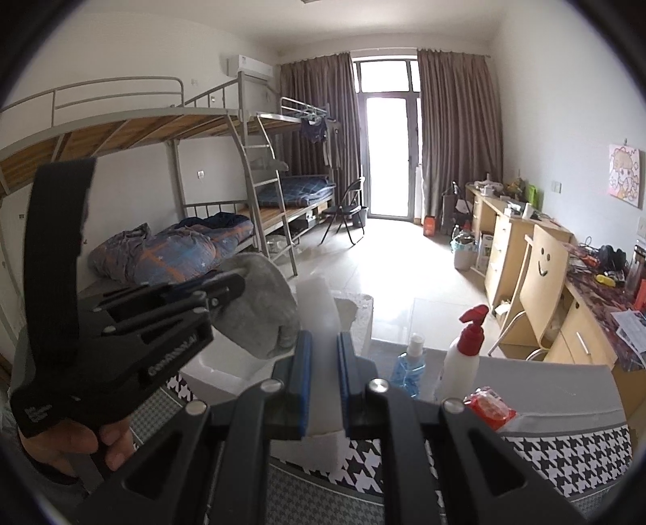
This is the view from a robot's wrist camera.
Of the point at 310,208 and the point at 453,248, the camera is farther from the point at 310,208.
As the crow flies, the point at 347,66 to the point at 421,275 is 10.4 ft.
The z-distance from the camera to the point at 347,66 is 8.7 ft.
